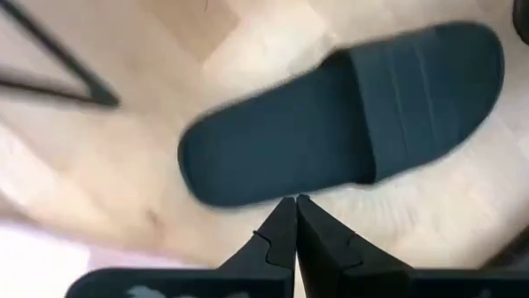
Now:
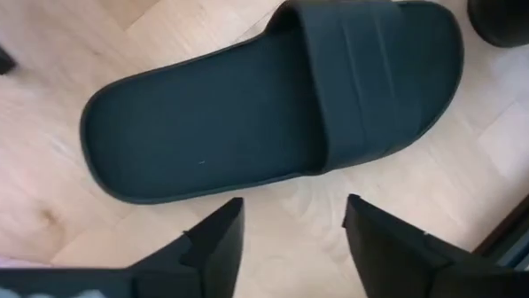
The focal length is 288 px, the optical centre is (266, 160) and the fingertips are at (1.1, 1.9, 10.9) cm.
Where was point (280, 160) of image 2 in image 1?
[333, 171]
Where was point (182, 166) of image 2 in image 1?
[252, 177]
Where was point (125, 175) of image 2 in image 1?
[213, 188]
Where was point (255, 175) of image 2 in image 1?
[313, 184]
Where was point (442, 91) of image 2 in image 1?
[480, 107]
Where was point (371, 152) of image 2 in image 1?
[414, 165]
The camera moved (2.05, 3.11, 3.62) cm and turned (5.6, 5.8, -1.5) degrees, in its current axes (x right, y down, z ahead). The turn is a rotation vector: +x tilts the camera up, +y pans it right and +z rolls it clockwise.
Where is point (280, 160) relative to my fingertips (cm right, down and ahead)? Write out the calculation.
In image 1: (333, 171)
Lens distortion: small
Corrected for the turn = (333, 171) rotated by (-5.6, -5.8, 1.5) degrees = (303, 200)
Disparity in y = 200 - 160 = 40 px
Pixels from centre = 200 - 160 = 40 px
Depth = (focal length * move down - pixels from centre * move ahead) / disparity = (288 * 3.11 - 40 * 3.62) / 40 = (895.68 - 144.8) / 40 = 750.88 / 40 = 18.8 cm
Right of the camera = (x - centre x) * depth / focal length = (280 - 266) * 18.8 / 288 = 0.9 cm
Down from the camera = (y - centre y) * depth / focal length = (160 - 160) * 18.8 / 288 = 0.0 cm
Offset = (right, down, depth) - fingertips = (0.9, 0.0, 18.8) - (1.1, 1.9, 10.9) = (-0.2, -1.9, 7.9) cm
Is that point where the fingertips would close? no
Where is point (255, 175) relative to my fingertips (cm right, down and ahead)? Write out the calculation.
In image 1: (313, 184)
Lens distortion: small
Corrected for the turn = (313, 184) rotated by (-5.6, -5.8, 1.5) degrees = (283, 213)
Disparity in y = 213 - 175 = 38 px
Pixels from centre = 213 - 160 = 53 px
Depth = (focal length * move down - pixels from centre * move ahead) / disparity = (288 * 3.11 - 53 * 3.62) / 38 = (895.68 - 191.86) / 38 = 703.82 / 38 = 18.5 cm
Right of the camera = (x - centre x) * depth / focal length = (255 - 266) * 18.5 / 288 = -0.7 cm
Down from the camera = (y - centre y) * depth / focal length = (175 - 160) * 18.5 / 288 = 1.0 cm
Offset = (right, down, depth) - fingertips = (-0.7, 1.0, 18.5) - (1.1, 1.9, 10.9) = (-1.8, -0.9, 7.6) cm
Is that point where the fingertips would close? no
